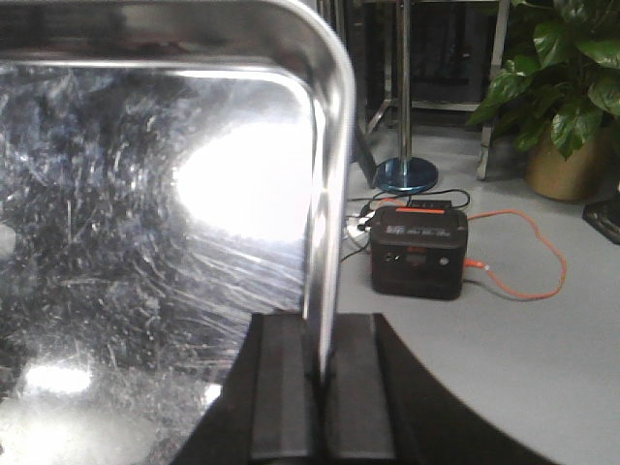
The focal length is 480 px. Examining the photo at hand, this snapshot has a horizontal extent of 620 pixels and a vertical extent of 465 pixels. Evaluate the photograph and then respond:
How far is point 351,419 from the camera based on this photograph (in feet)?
0.30

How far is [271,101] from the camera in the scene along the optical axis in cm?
16.4

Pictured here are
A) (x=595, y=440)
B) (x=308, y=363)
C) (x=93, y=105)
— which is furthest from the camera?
(x=595, y=440)

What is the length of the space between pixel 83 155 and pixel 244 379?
0.417 ft

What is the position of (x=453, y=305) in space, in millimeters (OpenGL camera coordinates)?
(472, -289, -1577)

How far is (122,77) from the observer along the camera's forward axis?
0.624ft

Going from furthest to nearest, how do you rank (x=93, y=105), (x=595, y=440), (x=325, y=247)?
1. (x=595, y=440)
2. (x=93, y=105)
3. (x=325, y=247)

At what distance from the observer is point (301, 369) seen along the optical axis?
10.3cm

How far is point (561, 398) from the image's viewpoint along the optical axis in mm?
1257

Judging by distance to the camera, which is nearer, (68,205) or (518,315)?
(68,205)

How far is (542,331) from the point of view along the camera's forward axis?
140.8 centimetres

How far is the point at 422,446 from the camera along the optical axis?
2.95 inches

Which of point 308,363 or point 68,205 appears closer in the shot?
point 308,363

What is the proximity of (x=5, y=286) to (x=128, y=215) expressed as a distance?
6.2 centimetres

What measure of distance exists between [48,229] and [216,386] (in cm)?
8.9

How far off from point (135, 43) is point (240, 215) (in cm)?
8.4

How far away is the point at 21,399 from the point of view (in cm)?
18.2

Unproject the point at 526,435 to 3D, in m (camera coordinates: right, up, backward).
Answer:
(0.551, -0.555, -1.229)

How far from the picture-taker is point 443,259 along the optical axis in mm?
1532

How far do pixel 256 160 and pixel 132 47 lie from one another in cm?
7.3

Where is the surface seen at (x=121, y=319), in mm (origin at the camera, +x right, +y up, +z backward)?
(-65, -35, -166)

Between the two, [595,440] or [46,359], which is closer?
[46,359]
